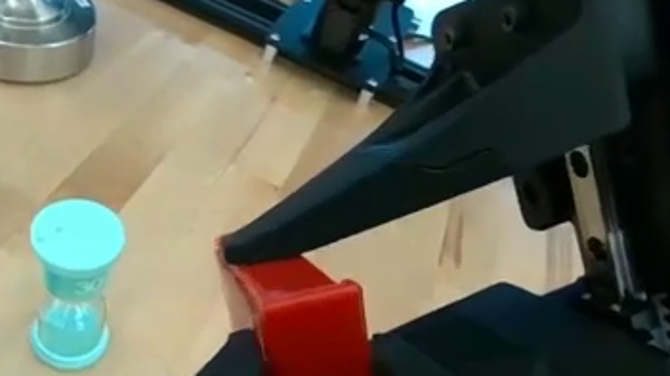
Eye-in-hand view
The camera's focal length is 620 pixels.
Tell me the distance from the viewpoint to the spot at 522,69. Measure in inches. Around 4.5 inches
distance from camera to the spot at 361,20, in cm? Around 62.3 centimetres
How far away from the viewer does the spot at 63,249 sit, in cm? Around 27.3 centimetres
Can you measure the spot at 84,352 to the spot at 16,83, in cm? Around 26.7 centimetres
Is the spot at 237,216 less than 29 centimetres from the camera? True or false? False
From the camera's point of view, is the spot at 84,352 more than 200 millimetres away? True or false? True
